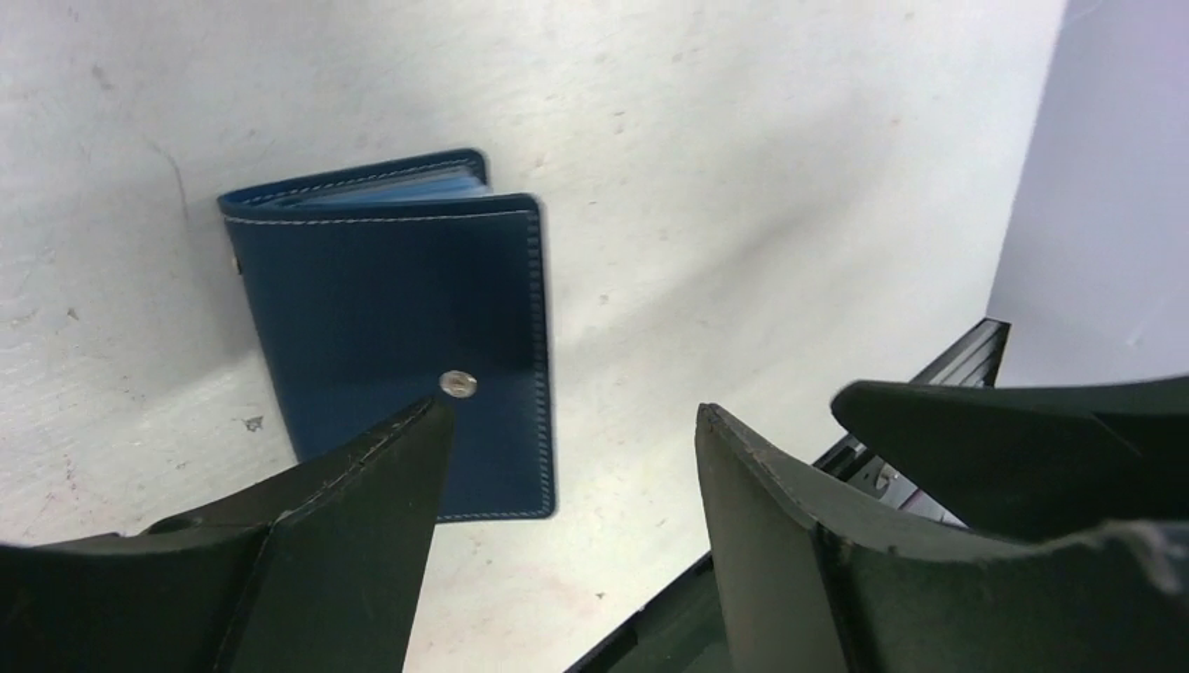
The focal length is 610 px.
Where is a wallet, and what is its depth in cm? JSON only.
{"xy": [390, 258], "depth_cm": 14.5}
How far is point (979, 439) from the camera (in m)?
0.170
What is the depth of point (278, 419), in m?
0.180
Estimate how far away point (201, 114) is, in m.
0.142
